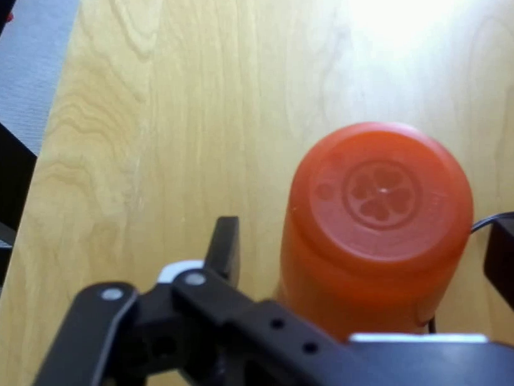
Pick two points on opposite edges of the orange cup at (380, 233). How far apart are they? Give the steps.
Physical span ~ 5.3 cm
Edges: (285, 215), (463, 250)
Span in the image = sqrt((463 - 285)**2 + (250 - 215)**2) = 181 px
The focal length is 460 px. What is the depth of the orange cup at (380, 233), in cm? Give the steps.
Depth = focal length * physical span / span in the image = 460 * 5.3 / 181 = 13.5 cm
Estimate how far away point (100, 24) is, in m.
0.337
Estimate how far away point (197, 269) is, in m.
0.118
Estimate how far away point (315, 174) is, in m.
0.141
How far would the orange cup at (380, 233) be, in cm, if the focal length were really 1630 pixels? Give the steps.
Depth = focal length * physical span / span in the image = 1630 * 5.3 / 181 = 47.7 cm
